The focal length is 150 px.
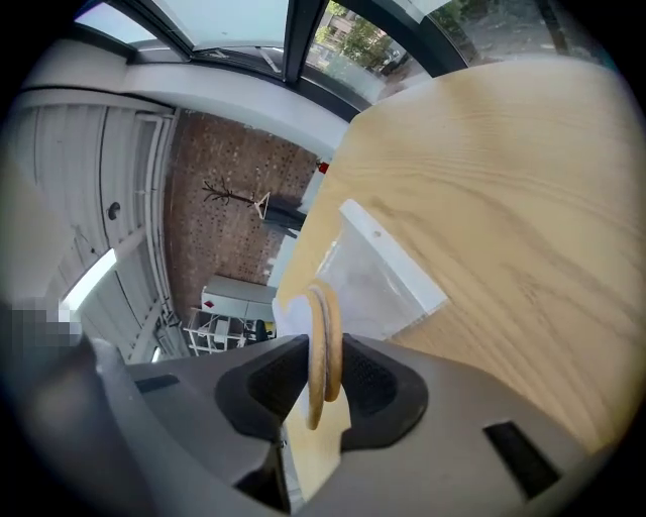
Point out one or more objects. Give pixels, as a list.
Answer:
- bag (379, 284)
- table (525, 183)

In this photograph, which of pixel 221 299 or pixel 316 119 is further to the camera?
pixel 221 299

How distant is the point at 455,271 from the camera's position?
8.0cm

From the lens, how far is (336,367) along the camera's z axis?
0.281 feet

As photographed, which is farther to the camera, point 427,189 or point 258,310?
point 258,310

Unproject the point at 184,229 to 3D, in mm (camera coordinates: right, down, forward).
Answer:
(-2434, -538, 2067)

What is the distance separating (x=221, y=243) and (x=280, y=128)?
6.960ft

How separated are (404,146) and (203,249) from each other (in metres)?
3.222

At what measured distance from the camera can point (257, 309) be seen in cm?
275.6

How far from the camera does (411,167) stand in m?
0.130

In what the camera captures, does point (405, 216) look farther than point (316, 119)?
No

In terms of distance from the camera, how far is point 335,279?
20.3 centimetres

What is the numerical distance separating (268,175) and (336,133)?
4.551 feet

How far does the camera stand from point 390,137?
167 millimetres

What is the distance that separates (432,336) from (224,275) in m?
3.428

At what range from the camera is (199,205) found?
194.9cm

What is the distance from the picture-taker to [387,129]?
0.176m

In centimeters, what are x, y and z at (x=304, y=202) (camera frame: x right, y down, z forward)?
(-33.0, -94.8, 237.9)
